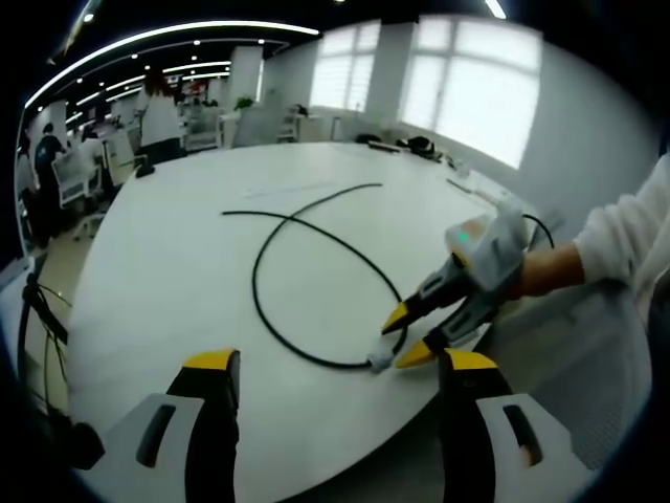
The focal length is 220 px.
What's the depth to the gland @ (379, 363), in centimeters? 22 centimetres
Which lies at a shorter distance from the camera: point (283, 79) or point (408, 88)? point (408, 88)
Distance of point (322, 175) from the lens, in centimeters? 72 centimetres
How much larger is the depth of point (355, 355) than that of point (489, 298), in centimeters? 7 centimetres
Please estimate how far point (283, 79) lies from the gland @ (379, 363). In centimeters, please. 596 centimetres
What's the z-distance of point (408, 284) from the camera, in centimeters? 36 centimetres
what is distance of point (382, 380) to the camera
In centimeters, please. 22 centimetres
